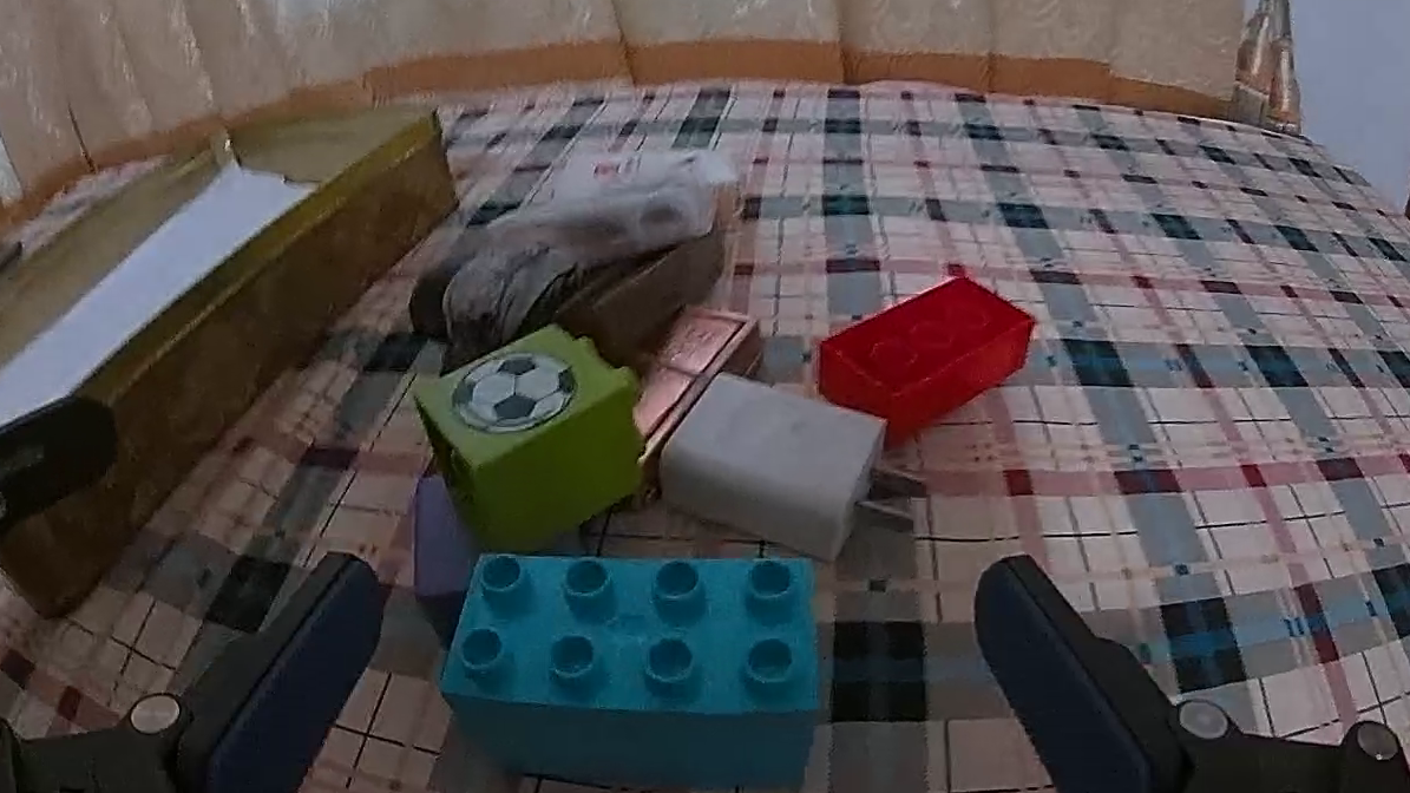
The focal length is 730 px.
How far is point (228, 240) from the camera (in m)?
0.35
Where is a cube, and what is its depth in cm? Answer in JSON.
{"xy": [532, 431], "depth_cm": 14.2}
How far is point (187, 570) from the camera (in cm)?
17.4
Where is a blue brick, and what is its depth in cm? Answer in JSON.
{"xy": [676, 675], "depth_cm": 10.6}
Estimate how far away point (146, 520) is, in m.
0.19
